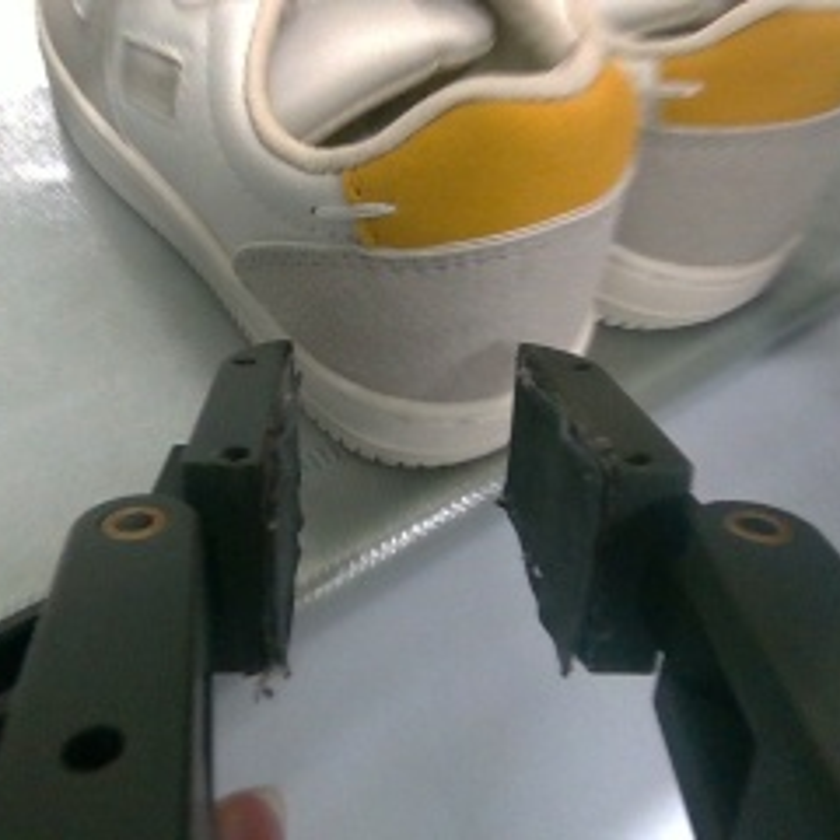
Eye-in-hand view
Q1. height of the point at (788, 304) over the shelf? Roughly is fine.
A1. 0 mm.

